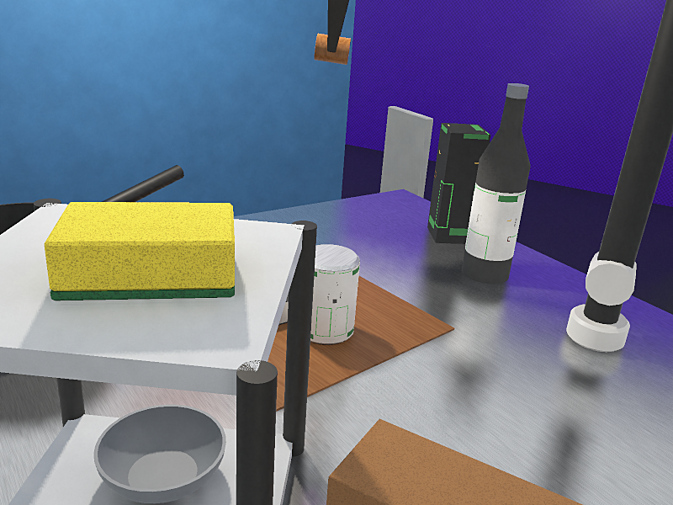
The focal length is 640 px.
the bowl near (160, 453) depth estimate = 59.2 cm
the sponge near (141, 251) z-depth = 39.5 cm
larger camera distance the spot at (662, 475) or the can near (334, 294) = The can near (334, 294)
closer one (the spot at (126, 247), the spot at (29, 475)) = The spot at (126, 247)
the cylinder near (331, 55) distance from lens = 88.9 cm
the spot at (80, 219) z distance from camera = 41.9 cm
